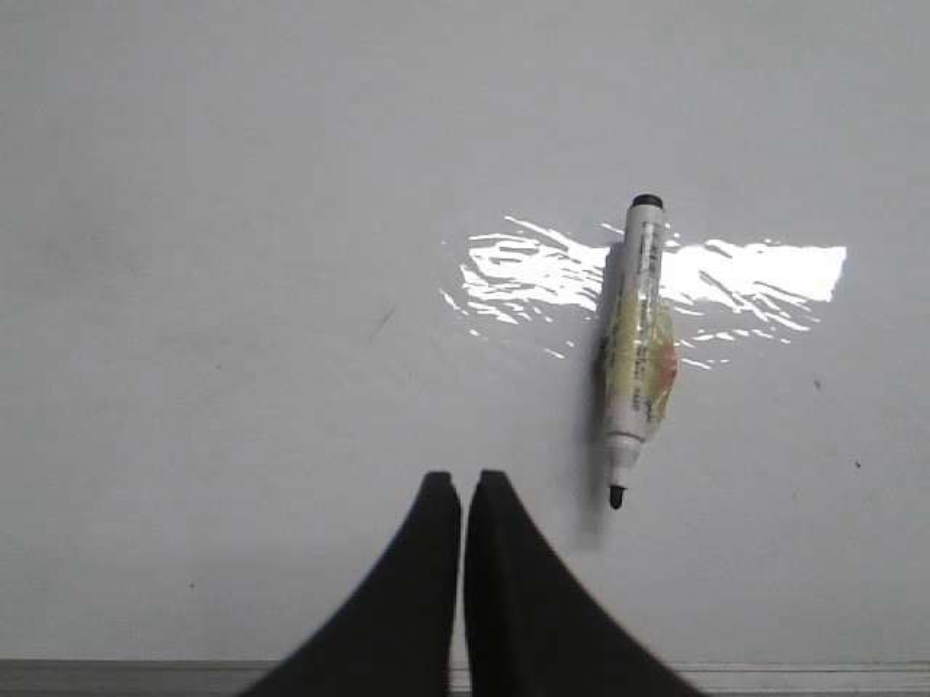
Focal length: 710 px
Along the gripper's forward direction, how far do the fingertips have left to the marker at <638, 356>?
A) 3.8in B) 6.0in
B)
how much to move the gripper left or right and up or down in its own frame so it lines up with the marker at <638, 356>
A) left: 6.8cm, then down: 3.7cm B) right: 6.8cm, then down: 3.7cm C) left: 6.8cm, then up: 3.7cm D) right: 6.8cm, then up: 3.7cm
B)
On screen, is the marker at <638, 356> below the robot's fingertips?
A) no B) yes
A)
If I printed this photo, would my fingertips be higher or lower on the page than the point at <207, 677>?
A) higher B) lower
A)
